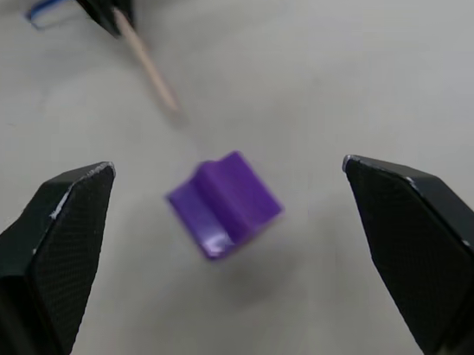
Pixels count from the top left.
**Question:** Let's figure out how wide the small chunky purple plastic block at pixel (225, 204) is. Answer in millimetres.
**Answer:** Something like 31 millimetres.

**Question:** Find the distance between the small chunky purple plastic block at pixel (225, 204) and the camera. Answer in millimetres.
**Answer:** It's roughly 115 millimetres from the lens.

